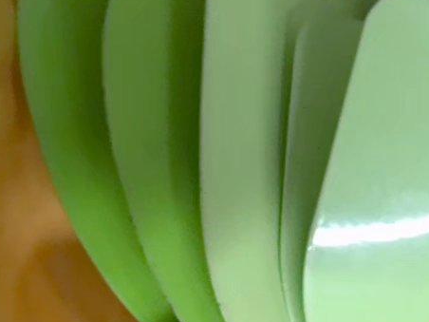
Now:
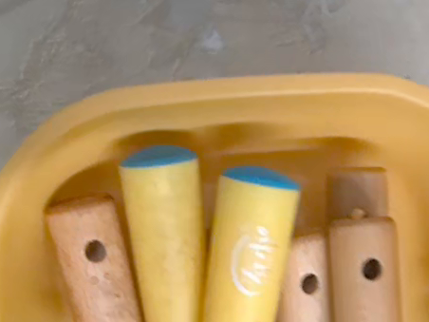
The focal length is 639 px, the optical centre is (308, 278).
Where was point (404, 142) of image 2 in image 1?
out of view
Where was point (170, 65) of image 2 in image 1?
out of view
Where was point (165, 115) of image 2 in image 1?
out of view
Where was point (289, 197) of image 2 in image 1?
out of view
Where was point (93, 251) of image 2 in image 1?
out of view
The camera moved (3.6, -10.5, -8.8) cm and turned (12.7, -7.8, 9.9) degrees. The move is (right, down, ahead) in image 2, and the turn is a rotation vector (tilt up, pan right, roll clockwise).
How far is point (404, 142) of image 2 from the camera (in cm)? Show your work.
Match in image 1: out of view, so can't triangulate
Estimated depth ~ 21.3 cm
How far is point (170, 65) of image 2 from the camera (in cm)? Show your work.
Match in image 1: out of view, so can't triangulate
Estimated depth ~ 23.9 cm
